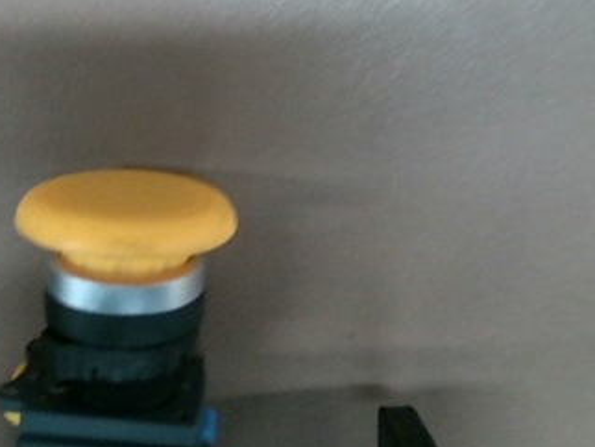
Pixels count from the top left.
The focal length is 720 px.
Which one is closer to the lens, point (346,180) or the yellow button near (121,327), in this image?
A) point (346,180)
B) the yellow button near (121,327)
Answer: B
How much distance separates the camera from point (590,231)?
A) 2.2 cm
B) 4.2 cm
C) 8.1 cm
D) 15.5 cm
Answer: D
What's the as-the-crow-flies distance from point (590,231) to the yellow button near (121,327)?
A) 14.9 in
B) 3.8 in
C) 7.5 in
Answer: B
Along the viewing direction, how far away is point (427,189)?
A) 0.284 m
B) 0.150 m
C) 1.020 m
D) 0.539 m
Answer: B
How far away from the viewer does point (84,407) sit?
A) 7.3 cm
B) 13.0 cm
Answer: B
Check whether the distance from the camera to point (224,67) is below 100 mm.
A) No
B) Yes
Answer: A
